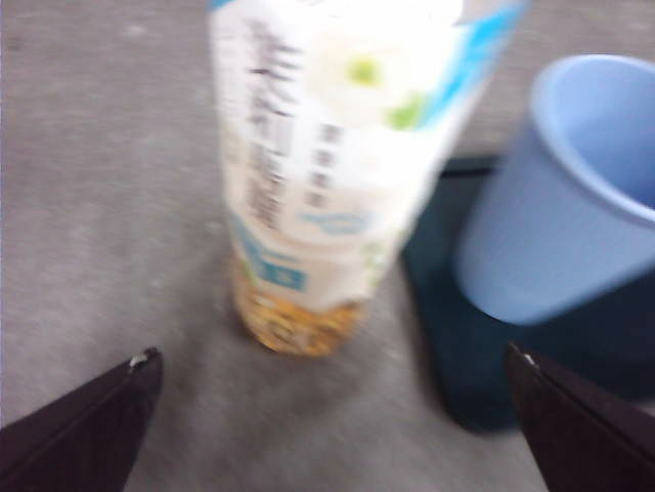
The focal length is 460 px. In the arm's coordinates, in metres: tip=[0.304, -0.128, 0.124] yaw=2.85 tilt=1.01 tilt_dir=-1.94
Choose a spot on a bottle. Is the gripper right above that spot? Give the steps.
Bottle: pixel (346, 97)
Spot straight below the gripper: (312, 452)
Gap right in the image ≈ -0.005 m, ignoring height (the point only appears right of the landing spot because of the viewpoint)
Gap up in the image ≈ 0.031 m
Image right, in the arm's axes = (cos(yaw), sin(yaw)) = (cos(2.85), sin(2.85)) = (-0.958, 0.287)
Image up, in the arm's axes = (-sin(yaw), cos(yaw)) = (-0.287, -0.958)
Move = gap right × image right + gap up × image up = -0.005 × (-0.958, 0.287) + 0.031 × (-0.287, -0.958) = (-0.004, -0.031) m
Target = tip + move = (0.304, -0.128) + (-0.004, -0.031) = (0.300, -0.159) m
Length of the move = √((-0.004)² + (-0.031)²) = 0.031 m
Lined up (within 0.02 m)? 0.031 ≥ 0.02, so no
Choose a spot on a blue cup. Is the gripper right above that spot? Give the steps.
Blue cup: pixel (560, 230)
Spot straight below the gripper: (312, 452)
Gap right in the image ≈ 0.082 m
Gap up in the image ≈ 0.056 m
Image right, in the arm's axes = (cos(yaw), sin(yaw)) = (cos(2.85), sin(2.85)) = (-0.958, 0.287)
Image up, in the arm's axes = (-sin(yaw), cos(yaw)) = (-0.287, -0.958)
Move = gap right × image right + gap up × image up = 0.082 × (-0.958, 0.287) + 0.056 × (-0.287, -0.958) = (-0.095, -0.030) m
Target = tip + move = (0.304, -0.128) + (-0.095, -0.030) = (0.209, -0.158) m
Length of the move = √((-0.095)² + (-0.030)²) = 0.100 m
Lined up (within 0.02 m)? 0.100 ≥ 0.02, so no
